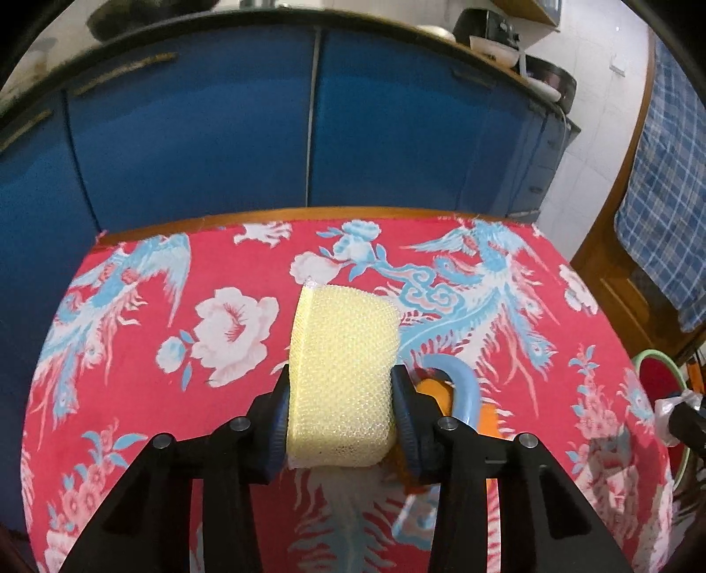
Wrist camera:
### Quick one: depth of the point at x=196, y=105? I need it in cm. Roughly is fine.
About 26 cm from the camera.

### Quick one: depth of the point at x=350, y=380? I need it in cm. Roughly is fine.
About 11 cm from the camera.

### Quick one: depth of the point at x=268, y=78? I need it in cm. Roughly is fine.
About 28 cm from the camera.

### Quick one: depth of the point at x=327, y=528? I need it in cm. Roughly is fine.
About 9 cm from the camera.

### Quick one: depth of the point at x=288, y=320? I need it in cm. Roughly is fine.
About 17 cm from the camera.

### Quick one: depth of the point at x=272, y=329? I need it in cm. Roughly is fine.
About 16 cm from the camera.

